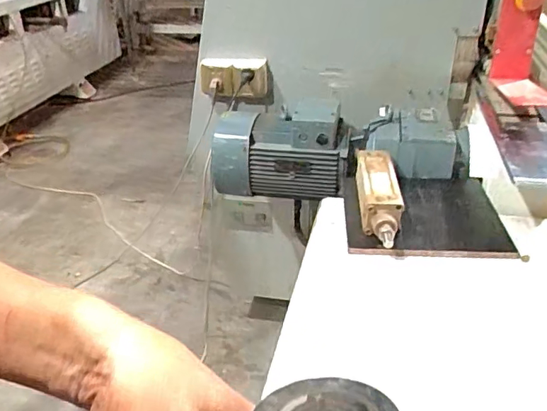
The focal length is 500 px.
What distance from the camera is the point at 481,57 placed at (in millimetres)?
1216

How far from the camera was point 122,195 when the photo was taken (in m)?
2.816

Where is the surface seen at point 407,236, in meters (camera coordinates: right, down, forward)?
(0.232, 0.053, 0.885)

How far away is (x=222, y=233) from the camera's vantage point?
167.0cm

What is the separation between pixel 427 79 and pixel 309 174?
406 mm

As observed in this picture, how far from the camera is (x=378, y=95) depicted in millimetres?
1346

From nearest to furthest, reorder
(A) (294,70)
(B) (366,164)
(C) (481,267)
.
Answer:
(C) (481,267) → (B) (366,164) → (A) (294,70)

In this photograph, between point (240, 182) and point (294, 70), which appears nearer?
point (240, 182)

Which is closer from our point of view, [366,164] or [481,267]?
[481,267]

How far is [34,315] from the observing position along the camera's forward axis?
286 mm

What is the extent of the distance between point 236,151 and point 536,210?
0.643 meters

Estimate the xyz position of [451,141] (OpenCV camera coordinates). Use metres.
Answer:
(0.359, -0.130, 1.033)

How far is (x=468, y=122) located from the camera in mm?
1232

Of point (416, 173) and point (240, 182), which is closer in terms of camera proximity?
point (416, 173)

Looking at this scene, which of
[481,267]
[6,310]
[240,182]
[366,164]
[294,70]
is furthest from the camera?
[294,70]

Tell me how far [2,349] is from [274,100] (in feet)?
3.802

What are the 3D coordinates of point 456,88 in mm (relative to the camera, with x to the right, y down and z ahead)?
(459, -293, 1287)

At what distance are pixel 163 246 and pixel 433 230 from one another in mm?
1603

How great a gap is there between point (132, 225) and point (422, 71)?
1.818m

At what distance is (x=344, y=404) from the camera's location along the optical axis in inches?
9.45

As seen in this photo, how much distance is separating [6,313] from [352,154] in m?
0.902

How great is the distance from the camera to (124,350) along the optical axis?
0.262m

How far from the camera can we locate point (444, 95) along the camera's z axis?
1.302 meters
